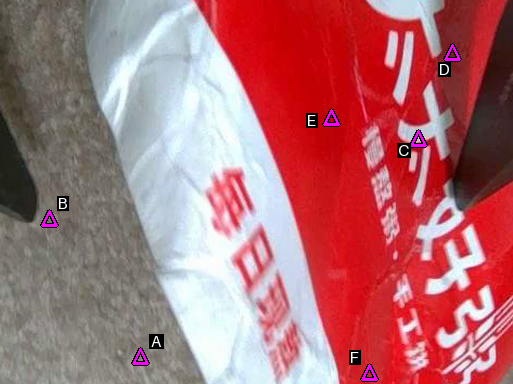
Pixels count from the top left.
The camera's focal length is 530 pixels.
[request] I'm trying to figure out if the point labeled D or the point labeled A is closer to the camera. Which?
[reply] The point labeled D is nearer.
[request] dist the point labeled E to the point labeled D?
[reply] It's about 3.1 cm.
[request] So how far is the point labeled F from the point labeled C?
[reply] The distance is about 4.4 cm.
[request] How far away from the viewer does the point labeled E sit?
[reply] It's about 10.9 cm away.
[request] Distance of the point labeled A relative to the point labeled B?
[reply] Roughly 4.1 cm in a straight line.
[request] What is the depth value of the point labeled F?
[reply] The point labeled F sits about 12.7 cm away.
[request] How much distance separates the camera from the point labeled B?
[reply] 14.6 cm from the camera.
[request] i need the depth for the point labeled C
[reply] It's 11.8 cm away.
